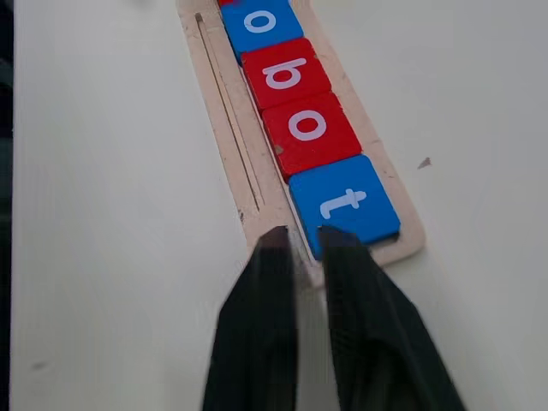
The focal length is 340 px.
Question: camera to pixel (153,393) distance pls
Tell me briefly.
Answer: Depth: 10.8 cm.

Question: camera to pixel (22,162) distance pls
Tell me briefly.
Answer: Depth: 14.2 cm.

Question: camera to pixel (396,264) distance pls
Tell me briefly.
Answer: Depth: 11.9 cm.

